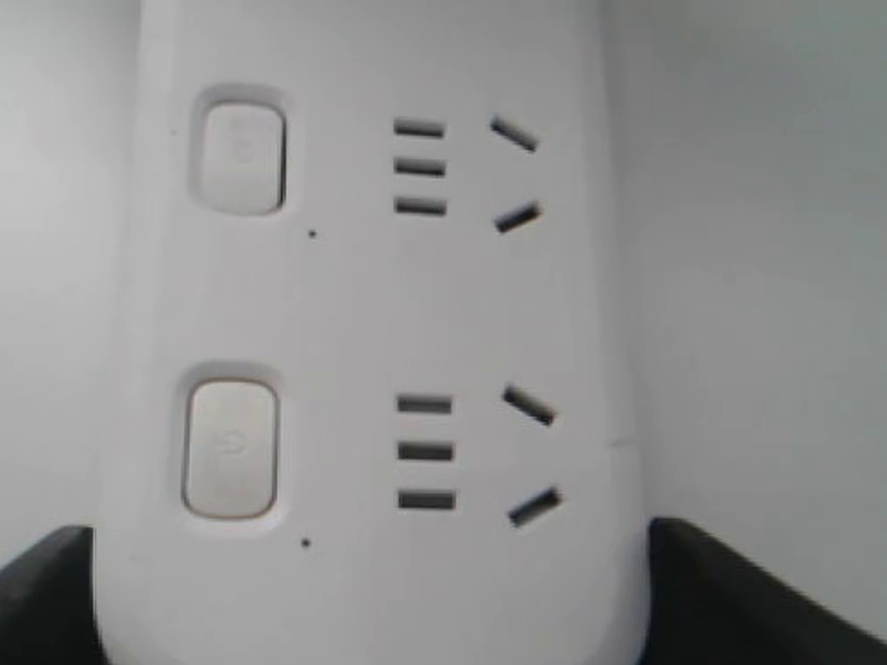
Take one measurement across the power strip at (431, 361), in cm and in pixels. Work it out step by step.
Physical span ≈ 6.7 cm
Edges: (117, 361), (621, 361)
Apparent span = 621 − 117 = 504 px
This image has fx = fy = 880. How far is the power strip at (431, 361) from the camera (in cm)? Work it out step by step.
Distance = focal length × physical span ÷ apparent span = 880 × 6.7 ÷ 504 = 11.7 cm
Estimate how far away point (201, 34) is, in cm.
12.6
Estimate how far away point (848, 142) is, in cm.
17.2
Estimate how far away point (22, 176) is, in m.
0.15
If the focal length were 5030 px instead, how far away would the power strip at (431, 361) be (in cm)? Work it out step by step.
Distance = focal length × physical span ÷ apparent span = 5030 × 6.7 ÷ 504 = 66.9 cm
